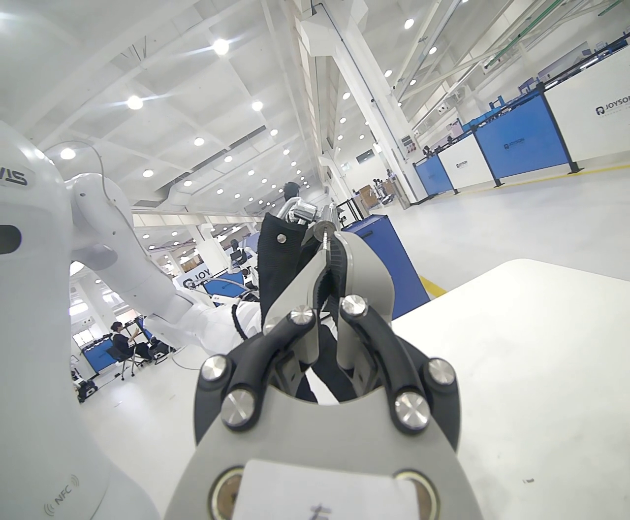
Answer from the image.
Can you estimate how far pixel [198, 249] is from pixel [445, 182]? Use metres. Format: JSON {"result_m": 5.9}
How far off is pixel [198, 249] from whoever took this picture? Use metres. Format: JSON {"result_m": 6.1}
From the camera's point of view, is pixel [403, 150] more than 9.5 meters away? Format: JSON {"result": false}
